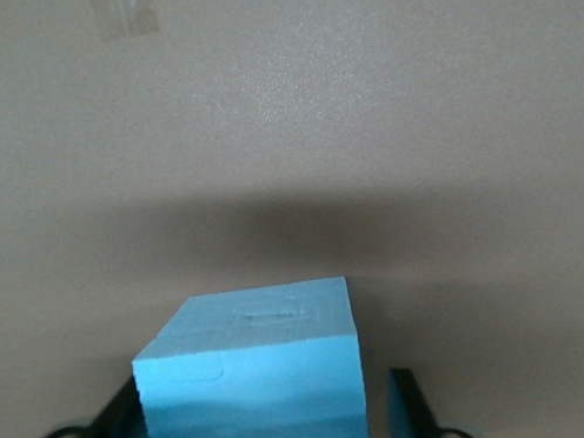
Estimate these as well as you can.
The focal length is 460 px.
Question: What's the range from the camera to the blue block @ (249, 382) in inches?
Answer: 4

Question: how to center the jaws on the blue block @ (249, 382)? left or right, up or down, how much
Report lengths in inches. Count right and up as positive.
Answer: (+0, +1)

